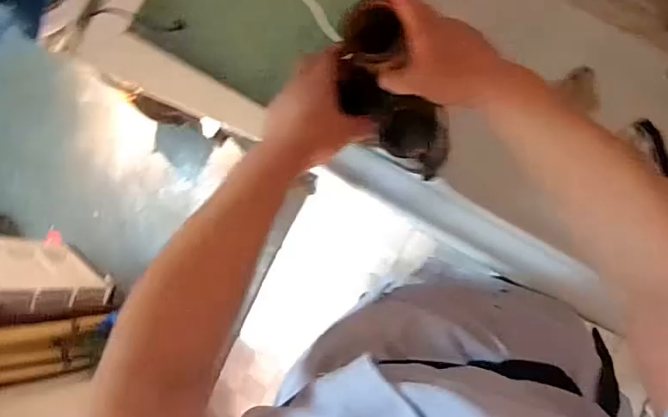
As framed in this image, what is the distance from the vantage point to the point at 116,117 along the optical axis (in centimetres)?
168.3

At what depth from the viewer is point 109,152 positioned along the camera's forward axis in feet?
5.584

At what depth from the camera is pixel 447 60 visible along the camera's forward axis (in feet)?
1.357

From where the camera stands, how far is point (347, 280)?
1.339 meters

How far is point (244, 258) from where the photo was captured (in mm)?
389

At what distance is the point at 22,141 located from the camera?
184.6cm

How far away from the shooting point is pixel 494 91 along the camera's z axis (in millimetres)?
395

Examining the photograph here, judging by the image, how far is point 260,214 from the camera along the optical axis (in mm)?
398

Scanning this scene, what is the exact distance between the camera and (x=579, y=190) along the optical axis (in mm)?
315
